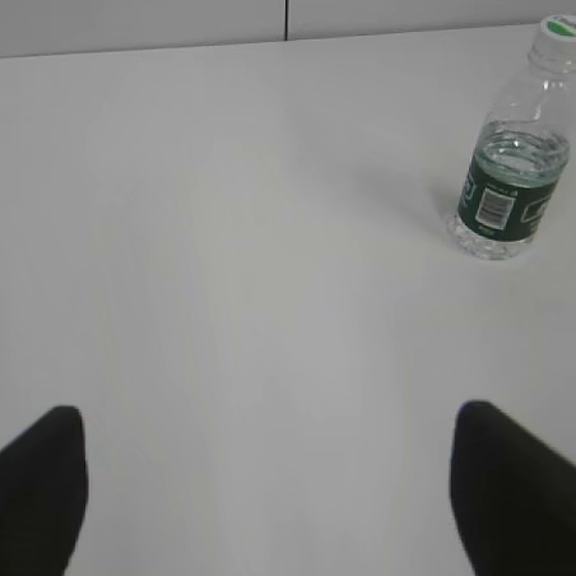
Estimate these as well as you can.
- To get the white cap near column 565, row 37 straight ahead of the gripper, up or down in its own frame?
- Up.
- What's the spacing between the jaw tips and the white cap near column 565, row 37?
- 34.9 centimetres.
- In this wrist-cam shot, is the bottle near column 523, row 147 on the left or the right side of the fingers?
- Right.
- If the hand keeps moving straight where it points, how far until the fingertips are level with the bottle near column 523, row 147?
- 32.0 centimetres.
